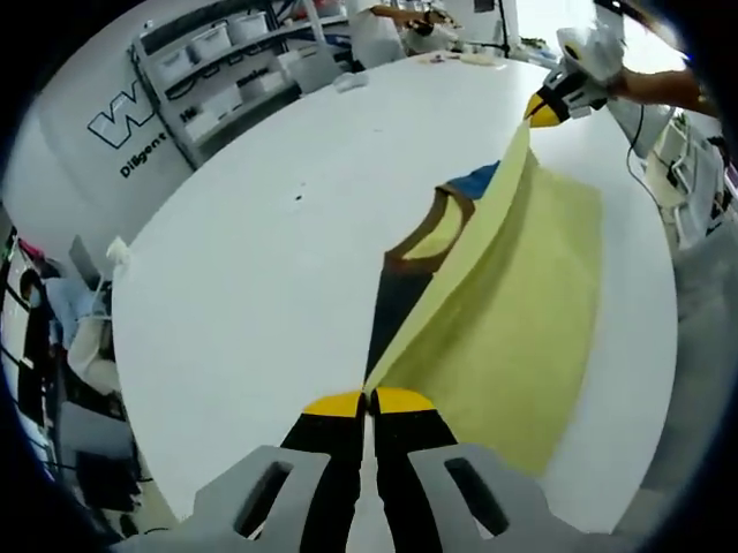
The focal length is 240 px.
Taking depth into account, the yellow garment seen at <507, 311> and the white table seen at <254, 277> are 27.6 cm apart.
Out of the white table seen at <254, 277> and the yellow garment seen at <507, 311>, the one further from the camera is the white table.
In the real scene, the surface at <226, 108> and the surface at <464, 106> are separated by 203.2 cm, point to point.
